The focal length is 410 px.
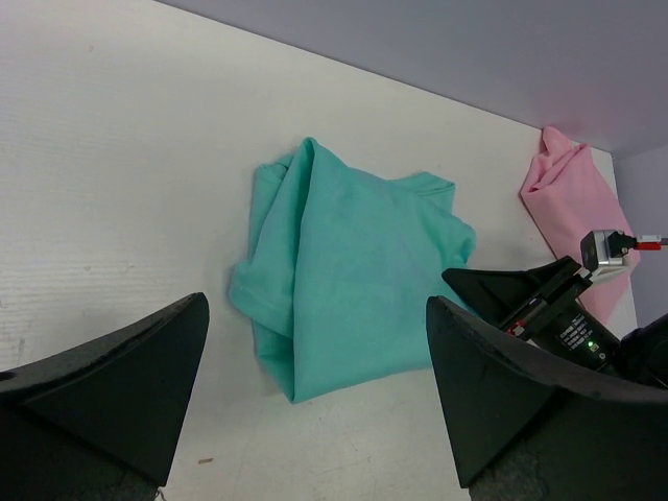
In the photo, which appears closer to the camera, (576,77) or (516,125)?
(576,77)

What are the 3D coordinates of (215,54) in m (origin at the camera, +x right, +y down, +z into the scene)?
(-0.098, -0.168, 0.342)

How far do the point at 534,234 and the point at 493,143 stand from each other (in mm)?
135

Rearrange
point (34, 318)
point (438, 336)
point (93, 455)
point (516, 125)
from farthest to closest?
point (516, 125)
point (34, 318)
point (438, 336)
point (93, 455)

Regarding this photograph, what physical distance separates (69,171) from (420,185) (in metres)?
0.32

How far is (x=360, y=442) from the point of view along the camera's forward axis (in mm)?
361

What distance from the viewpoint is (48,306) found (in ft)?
0.84

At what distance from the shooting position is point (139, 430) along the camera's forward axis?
0.318 ft

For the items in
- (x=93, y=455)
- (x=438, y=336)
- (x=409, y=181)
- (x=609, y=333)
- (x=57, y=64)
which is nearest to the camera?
(x=93, y=455)

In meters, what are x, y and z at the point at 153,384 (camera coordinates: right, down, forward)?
(-0.046, 0.033, 0.105)

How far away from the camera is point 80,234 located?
27.2 cm

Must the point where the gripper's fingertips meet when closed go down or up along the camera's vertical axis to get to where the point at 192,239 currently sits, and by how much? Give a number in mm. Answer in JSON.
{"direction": "up", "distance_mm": 29}

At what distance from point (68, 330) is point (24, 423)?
0.23m

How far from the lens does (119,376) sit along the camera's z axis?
0.09m

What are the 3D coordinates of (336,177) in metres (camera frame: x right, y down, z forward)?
(0.004, -0.071, 0.377)

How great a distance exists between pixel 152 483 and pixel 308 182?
0.28 m

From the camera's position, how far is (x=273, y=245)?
336 mm

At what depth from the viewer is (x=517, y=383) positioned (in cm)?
7.7

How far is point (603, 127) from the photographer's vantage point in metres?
0.61

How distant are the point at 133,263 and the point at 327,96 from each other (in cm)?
23.7

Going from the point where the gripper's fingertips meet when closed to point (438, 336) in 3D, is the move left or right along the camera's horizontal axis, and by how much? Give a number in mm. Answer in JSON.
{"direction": "right", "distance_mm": 39}

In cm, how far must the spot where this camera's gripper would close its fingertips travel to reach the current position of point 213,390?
19.3

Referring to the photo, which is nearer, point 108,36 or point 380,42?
point 108,36

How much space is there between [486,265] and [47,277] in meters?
0.43

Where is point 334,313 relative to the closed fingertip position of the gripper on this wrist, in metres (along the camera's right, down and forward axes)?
(0.007, 0.031, 0.193)

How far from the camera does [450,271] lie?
16.21 inches

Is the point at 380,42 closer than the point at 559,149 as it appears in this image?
Yes
